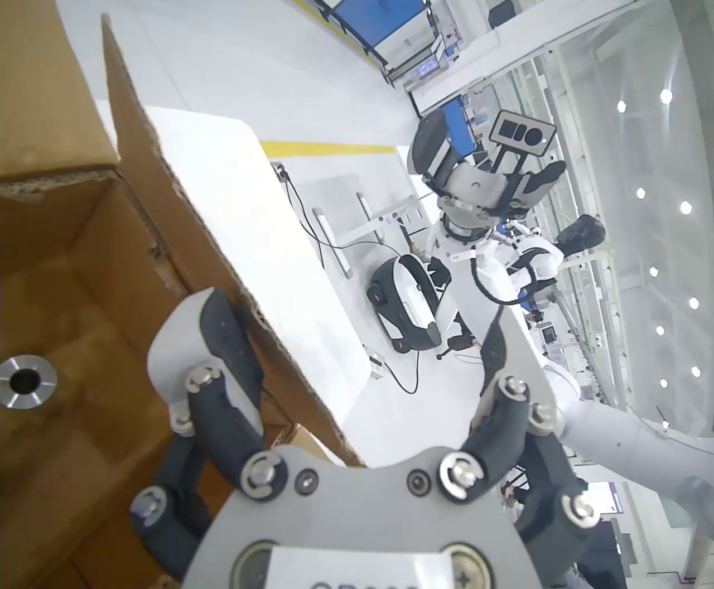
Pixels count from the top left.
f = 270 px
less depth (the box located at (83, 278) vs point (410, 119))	the box located at (83, 278)
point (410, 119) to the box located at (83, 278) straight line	6.0 m
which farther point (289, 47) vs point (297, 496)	point (289, 47)
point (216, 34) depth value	1.4 m
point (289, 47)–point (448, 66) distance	4.3 m
